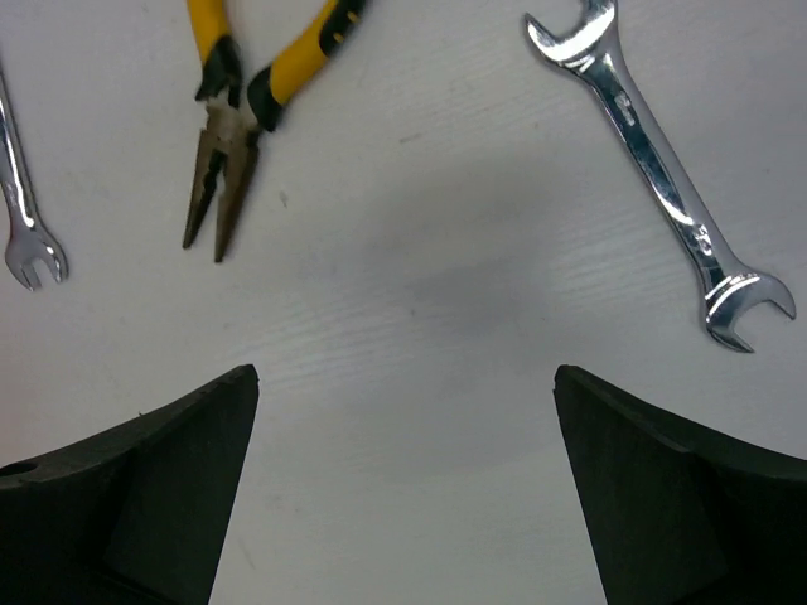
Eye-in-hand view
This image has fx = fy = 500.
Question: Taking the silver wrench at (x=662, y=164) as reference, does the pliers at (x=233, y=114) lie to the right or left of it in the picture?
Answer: left

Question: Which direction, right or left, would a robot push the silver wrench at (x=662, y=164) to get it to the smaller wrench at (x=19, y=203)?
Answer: left

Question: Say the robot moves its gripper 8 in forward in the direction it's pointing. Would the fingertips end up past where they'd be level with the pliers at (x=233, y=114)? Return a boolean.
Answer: true

